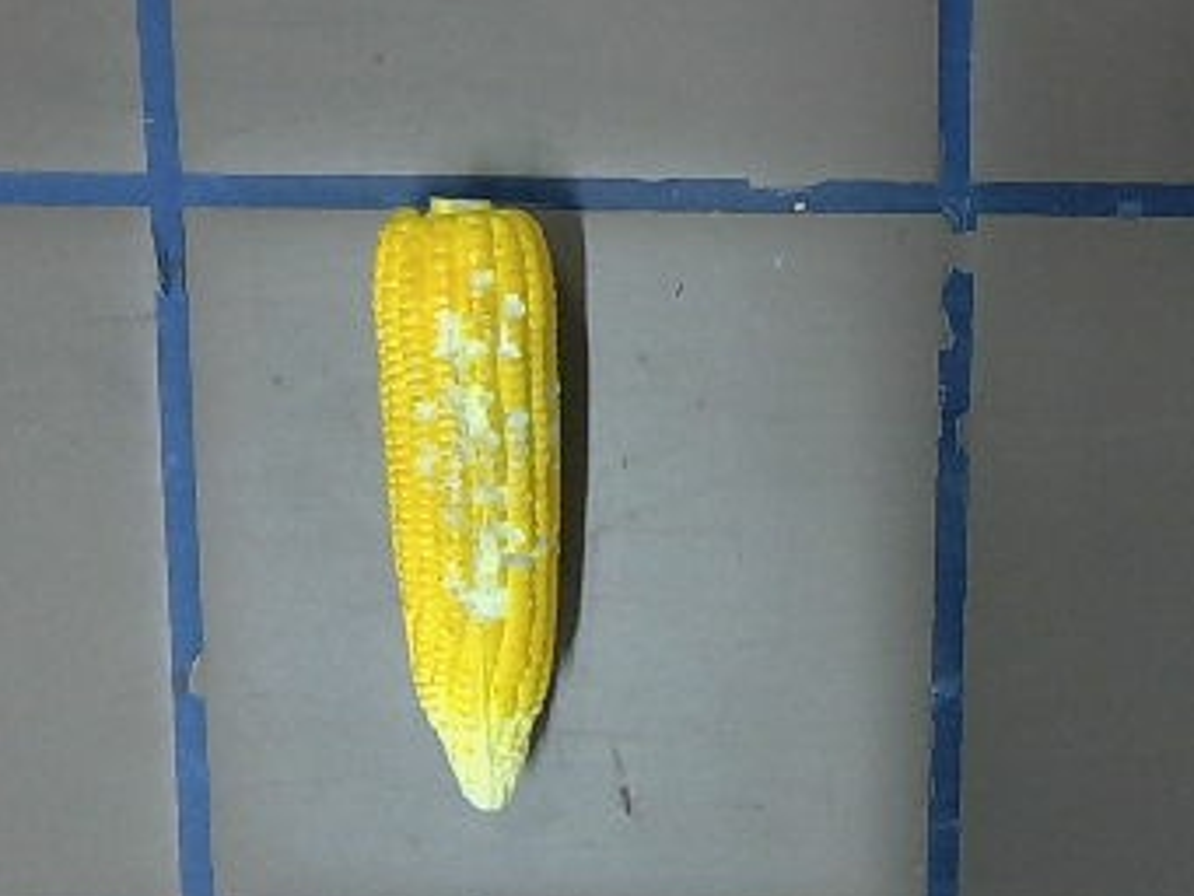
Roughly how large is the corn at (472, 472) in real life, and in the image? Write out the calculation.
Real size ≈ 18.6 cm
Opposite edges: (459, 199), (490, 811)
Apparent size = sqrt((490 - 459)^2 + (811 - 199)^2) = 613 px
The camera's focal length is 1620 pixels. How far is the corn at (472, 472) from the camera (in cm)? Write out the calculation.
Depth = focal length * real size / apparent size = 1620 * 18.6 / 613 = 49.2 cm
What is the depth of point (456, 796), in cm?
52.1
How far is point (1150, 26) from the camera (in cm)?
48.5
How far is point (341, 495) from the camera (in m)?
0.51
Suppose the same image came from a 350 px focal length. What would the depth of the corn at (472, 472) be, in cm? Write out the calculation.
Depth = focal length * real size / apparent size = 350 * 18.6 / 613 = 10.6 cm
